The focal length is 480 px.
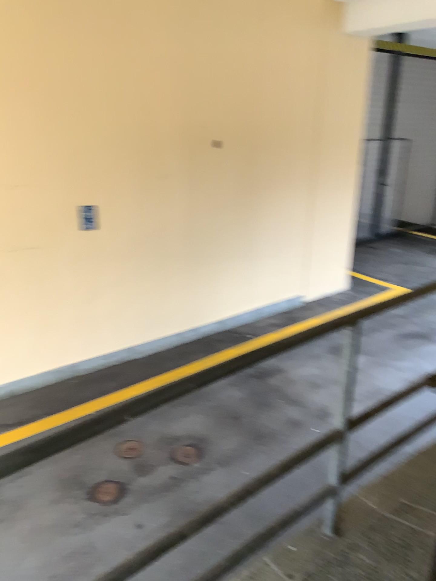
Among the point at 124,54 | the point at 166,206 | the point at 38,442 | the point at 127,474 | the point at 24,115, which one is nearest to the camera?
the point at 38,442

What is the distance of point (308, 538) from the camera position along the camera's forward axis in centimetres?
188

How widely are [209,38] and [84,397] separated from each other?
11.9 feet

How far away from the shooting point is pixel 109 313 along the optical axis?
15.8 ft

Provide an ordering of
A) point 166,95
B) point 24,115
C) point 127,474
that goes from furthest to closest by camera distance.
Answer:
point 166,95 → point 24,115 → point 127,474

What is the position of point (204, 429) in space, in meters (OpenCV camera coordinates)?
(-0.11, 1.20, 3.97)

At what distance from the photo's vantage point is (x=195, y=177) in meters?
4.89

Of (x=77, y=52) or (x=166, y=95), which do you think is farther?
(x=166, y=95)

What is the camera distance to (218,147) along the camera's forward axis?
4.93 meters

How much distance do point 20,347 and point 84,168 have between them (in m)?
1.72

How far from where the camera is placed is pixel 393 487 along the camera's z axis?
2154mm

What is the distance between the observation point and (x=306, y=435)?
3.87 metres

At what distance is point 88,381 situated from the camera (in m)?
4.63

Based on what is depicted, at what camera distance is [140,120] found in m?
4.45

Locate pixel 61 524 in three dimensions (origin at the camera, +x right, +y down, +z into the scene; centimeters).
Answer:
(-99, 153, 305)

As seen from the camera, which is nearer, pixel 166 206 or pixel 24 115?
pixel 24 115

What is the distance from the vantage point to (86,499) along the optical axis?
3.26 metres

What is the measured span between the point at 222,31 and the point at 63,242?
8.39ft

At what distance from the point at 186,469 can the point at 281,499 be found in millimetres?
765

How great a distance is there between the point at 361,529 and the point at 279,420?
7.22 ft

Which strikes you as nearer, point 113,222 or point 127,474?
point 127,474

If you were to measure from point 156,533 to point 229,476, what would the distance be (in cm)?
65

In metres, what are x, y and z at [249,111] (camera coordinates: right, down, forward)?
(0.34, -1.79, 4.98)
